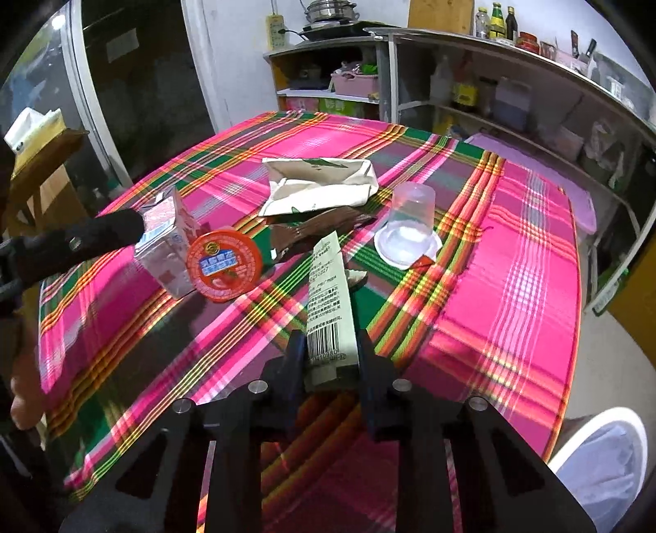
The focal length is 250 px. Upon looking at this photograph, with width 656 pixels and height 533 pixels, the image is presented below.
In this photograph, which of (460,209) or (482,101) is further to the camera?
(482,101)

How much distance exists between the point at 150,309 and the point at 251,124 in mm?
420

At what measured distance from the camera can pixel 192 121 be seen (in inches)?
89.47

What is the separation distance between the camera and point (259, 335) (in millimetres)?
136

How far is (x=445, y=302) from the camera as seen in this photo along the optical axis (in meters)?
0.134

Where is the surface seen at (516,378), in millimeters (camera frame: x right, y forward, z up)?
(102, 98, -55)

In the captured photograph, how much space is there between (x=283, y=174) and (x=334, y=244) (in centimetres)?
8.5

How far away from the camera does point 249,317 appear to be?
145 mm

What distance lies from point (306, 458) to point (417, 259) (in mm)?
128

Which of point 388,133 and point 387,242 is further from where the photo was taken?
point 388,133

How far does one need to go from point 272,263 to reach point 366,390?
116mm

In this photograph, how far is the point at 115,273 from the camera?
19.1 cm

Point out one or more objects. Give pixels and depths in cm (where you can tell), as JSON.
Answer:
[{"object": "crumpled cream paper bag", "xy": [320, 185], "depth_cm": 19.1}, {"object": "round orange lid", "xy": [224, 266], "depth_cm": 14.2}, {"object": "white bin", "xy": [603, 459]}, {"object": "brown wrapper", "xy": [316, 234], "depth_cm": 17.0}, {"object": "pale green wrapper", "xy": [328, 304], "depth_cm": 12.1}, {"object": "upturned clear plastic cup", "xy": [410, 222]}]

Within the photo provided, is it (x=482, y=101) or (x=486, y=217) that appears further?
(x=482, y=101)

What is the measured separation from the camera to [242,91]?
1.003 metres

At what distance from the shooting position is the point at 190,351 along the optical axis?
0.433ft

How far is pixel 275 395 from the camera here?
0.076m

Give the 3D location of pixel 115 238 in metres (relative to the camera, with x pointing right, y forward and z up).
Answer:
(-0.100, 0.087, 0.017)
